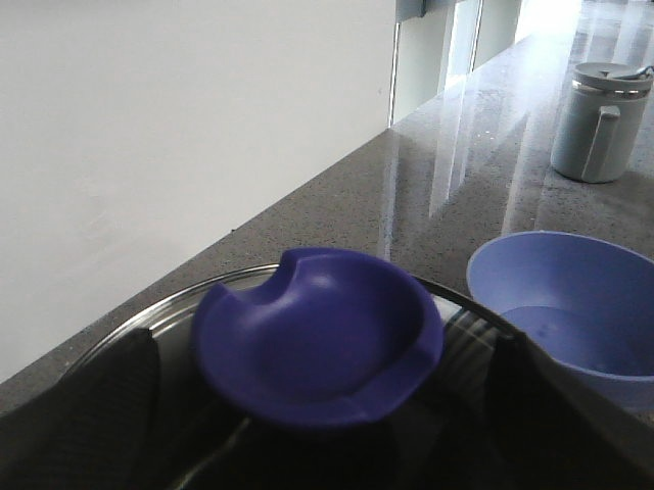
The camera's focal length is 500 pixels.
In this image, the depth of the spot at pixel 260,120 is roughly 49.0 cm.
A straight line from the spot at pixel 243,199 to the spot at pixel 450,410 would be 37.8 cm long.
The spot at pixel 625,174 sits 63.3 cm from the camera.
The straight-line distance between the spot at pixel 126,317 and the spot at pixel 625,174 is 59.5 cm.
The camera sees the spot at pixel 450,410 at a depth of 16.1 cm.
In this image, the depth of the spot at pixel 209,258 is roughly 46.6 cm.
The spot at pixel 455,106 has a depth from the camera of 84.7 cm.
